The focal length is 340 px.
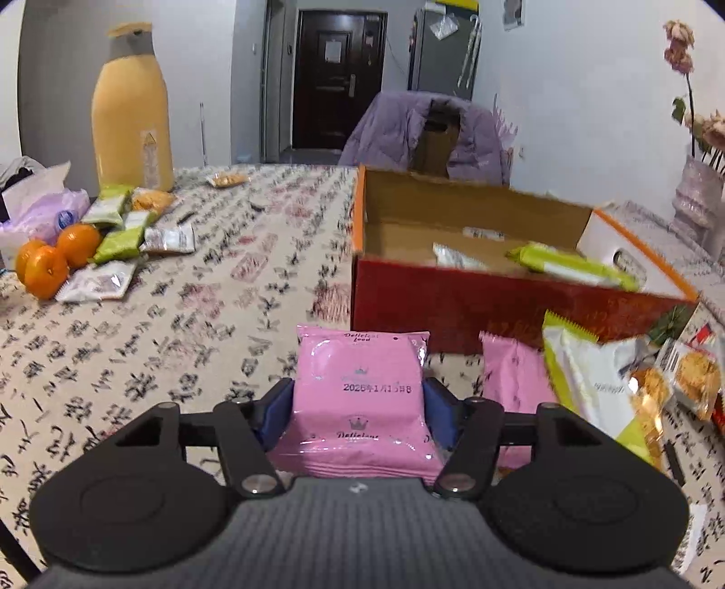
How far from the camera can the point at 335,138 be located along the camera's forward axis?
14.149 ft

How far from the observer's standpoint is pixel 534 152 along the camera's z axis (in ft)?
5.080

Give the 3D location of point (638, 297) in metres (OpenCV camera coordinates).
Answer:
(0.210, -0.003, 0.192)

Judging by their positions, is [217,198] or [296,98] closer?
[217,198]

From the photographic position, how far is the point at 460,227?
0.406 meters

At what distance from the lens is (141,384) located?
0.179 m

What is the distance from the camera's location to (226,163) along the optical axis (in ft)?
8.032

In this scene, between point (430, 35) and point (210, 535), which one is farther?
point (430, 35)

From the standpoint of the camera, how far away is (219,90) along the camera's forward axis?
208.6 cm

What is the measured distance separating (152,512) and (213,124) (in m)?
2.866

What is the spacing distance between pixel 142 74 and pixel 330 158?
384.4cm

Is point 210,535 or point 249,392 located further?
point 249,392

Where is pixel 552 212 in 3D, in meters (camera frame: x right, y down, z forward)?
(0.254, -0.118, 0.385)

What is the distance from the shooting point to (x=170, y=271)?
0.288 m

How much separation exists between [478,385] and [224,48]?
2.822 metres

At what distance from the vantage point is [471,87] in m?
2.452

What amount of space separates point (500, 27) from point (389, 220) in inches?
100.44

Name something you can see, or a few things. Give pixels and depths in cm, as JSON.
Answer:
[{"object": "flat pink foil snack packet", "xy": [360, 399], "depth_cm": 13.3}, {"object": "open red-and-orange cardboard box", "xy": [453, 298], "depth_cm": 19.8}, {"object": "green-and-white wrapper", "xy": [584, 376], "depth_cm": 14.4}]
